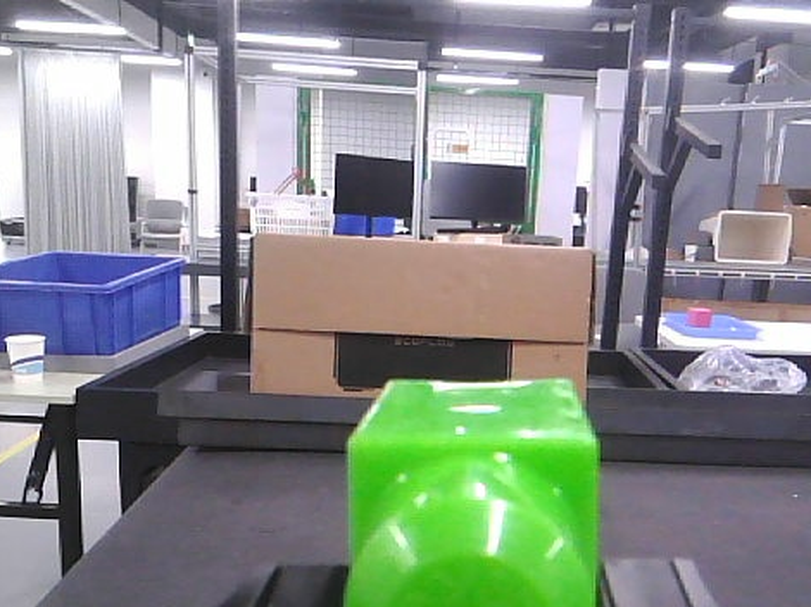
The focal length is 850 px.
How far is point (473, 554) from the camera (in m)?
0.084
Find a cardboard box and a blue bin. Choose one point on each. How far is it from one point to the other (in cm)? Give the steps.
Cardboard box: pixel (354, 314), depth: about 111.0 cm
Blue bin: pixel (97, 302), depth: about 162.2 cm
Gap across the image: about 55.3 cm
Depth gap = 162.2 - 111.0 = 51.2 cm
Distance = sqrt(gap across the image^2 + depth gap^2) = sqrt(55.3^2 + 51.2^2) = 75.4 cm
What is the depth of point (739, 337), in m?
2.366
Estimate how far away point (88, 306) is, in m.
1.621
